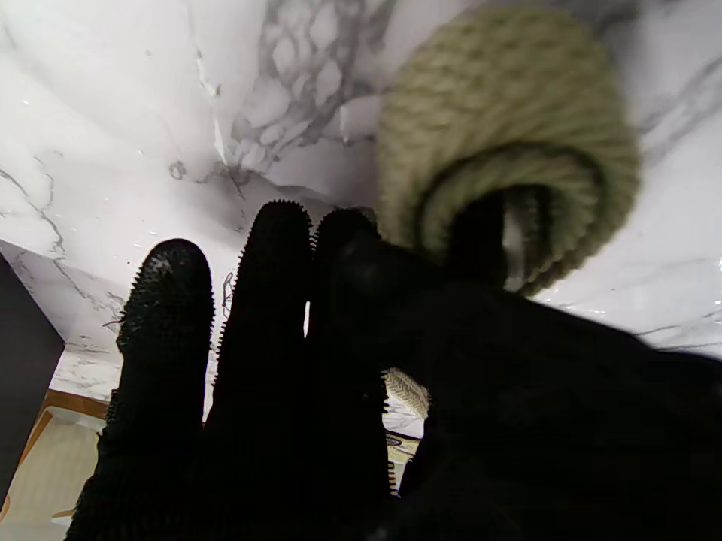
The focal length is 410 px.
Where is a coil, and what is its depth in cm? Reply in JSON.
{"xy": [509, 143], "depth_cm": 8.1}
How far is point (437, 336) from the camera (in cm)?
6.4
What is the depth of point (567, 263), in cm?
10.9
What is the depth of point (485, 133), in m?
0.08
